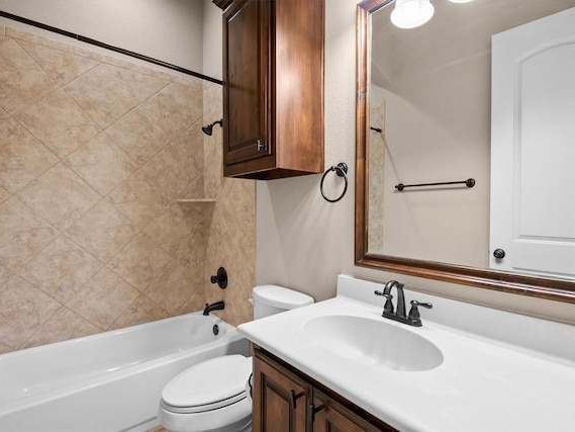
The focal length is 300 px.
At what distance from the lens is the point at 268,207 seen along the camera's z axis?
1794 mm

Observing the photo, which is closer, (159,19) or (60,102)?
(60,102)

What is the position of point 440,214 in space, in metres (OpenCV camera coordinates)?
(0.54, 0.00, 1.06)

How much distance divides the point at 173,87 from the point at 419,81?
190cm

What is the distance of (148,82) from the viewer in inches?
88.6

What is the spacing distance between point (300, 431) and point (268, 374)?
174 millimetres

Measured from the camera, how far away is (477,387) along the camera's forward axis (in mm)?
622

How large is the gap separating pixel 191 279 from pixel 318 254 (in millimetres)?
1421

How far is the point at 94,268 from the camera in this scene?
2087mm

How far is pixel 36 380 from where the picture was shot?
6.14 ft

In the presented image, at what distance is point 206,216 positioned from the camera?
2.51 metres

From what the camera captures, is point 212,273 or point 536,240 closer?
point 536,240

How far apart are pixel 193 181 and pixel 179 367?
137 cm

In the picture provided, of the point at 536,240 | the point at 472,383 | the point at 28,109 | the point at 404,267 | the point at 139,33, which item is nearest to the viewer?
the point at 472,383

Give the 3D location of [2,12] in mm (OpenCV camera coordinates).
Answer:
(-1445, -1033, 1613)

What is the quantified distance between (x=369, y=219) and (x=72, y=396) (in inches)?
61.9

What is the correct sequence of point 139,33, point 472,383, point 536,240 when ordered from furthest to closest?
point 139,33 → point 536,240 → point 472,383

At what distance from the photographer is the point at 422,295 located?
103 cm

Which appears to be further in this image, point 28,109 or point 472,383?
point 28,109

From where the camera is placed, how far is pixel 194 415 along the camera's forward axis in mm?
1191

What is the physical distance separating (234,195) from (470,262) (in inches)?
60.6

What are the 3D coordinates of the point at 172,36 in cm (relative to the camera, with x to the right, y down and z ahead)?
(-88, -137, 237)

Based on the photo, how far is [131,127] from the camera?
7.18 feet
